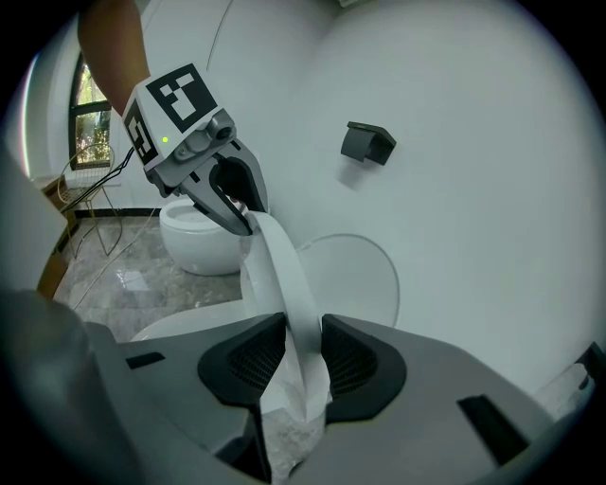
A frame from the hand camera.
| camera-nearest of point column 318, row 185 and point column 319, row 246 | Point column 319, row 246 |
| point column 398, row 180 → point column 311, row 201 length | 47cm |
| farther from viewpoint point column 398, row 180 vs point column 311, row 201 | Point column 311, row 201 |
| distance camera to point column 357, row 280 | 27cm |
